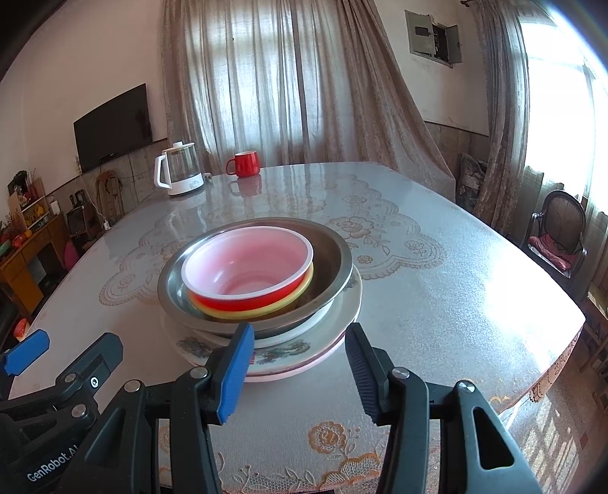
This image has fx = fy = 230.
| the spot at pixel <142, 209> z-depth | 24.9in |
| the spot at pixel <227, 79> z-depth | 53.5in |
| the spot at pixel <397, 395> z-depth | 2.6in |
